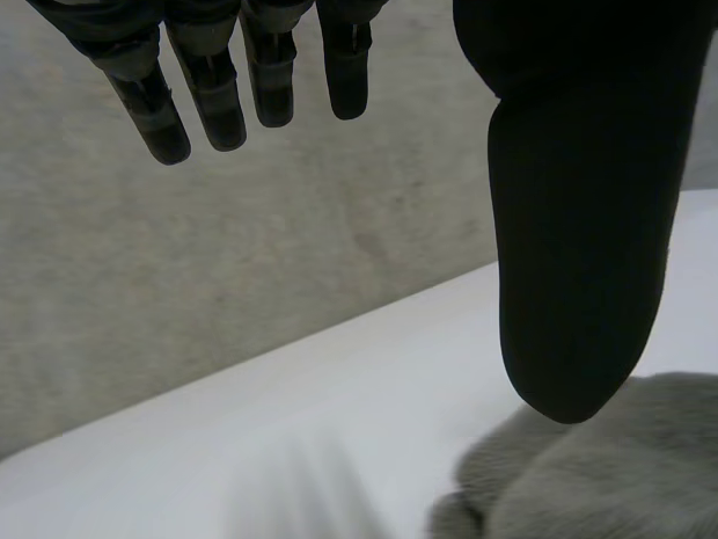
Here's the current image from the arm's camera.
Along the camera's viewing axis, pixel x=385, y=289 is 72.0 centimetres out.
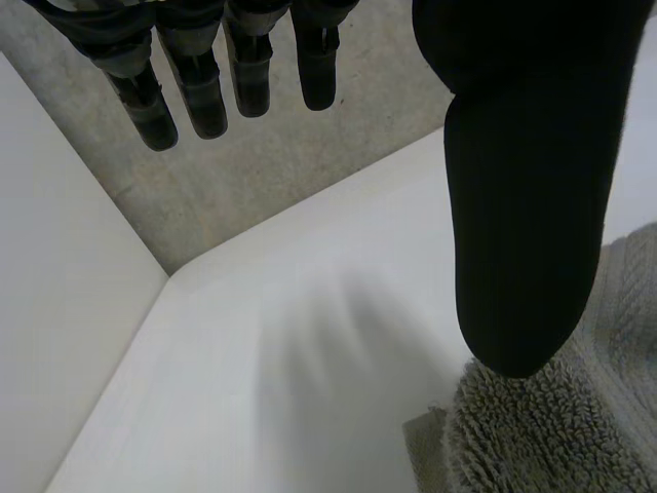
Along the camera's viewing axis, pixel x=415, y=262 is 35.6 centimetres out.
